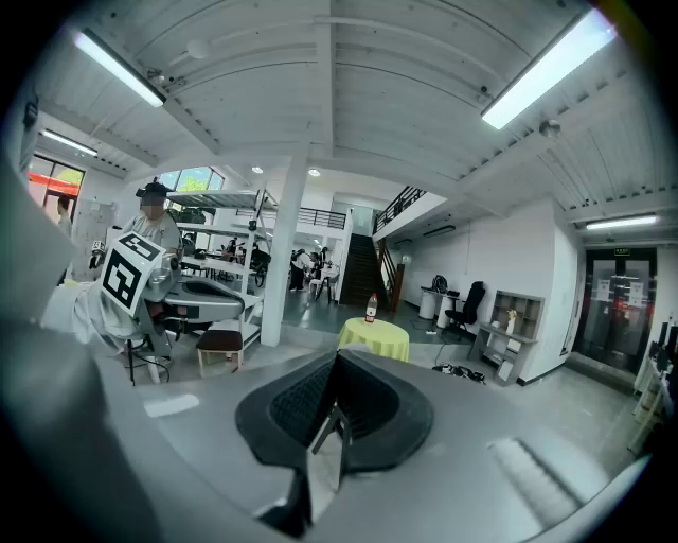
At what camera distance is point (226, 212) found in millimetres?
6832

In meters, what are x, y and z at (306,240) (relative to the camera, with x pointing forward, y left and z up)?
(7.497, 1.593, 1.524)

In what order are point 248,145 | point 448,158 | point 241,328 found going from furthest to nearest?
1. point 248,145
2. point 448,158
3. point 241,328

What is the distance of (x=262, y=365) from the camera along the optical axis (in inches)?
60.78

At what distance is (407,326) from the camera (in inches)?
118.58

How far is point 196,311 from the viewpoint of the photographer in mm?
152

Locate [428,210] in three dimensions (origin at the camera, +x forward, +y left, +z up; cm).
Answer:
(282.2, -175.3, 121.8)

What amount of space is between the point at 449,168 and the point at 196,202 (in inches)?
145.24

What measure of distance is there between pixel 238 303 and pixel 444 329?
3843 mm

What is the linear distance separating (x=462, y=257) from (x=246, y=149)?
482.6cm

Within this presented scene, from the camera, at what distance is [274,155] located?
190.6 centimetres

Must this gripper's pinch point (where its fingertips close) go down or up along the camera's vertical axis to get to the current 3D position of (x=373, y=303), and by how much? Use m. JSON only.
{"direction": "down", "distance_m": 0.246}

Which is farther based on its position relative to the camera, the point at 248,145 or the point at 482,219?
the point at 482,219

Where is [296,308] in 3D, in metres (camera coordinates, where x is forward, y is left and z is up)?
(3.019, 0.854, -0.704)

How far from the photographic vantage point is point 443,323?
3.10 m

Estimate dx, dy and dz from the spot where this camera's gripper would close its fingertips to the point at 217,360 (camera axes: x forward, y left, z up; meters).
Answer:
(1.236, 1.304, -0.892)

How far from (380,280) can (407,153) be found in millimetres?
3752

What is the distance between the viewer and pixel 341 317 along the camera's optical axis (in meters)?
2.93

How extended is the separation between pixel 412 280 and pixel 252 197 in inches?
217.99

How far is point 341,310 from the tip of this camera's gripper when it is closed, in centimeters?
337.6

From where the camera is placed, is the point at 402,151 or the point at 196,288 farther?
the point at 402,151

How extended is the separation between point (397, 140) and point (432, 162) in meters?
0.62

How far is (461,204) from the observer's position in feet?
8.49

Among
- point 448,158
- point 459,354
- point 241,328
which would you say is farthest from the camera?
point 459,354

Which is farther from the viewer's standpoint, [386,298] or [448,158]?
[386,298]

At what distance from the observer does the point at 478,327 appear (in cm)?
241.9

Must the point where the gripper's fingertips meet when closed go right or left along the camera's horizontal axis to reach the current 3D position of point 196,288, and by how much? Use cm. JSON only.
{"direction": "left", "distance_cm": 20.3}
